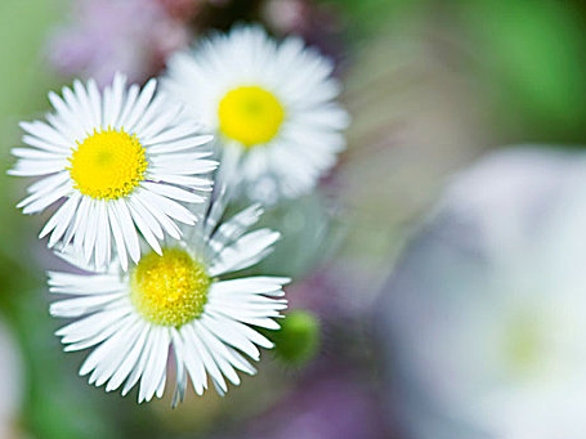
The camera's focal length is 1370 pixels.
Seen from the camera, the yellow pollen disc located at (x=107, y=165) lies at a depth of 11.3 centimeters.
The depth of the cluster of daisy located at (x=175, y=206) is 11.3 centimeters.
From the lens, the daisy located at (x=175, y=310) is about 11.7 centimeters away.
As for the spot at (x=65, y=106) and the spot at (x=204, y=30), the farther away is the spot at (x=204, y=30).
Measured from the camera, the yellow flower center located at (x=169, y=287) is 11.7 centimeters away.
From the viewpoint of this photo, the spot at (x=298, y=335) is 12.7 centimeters away.
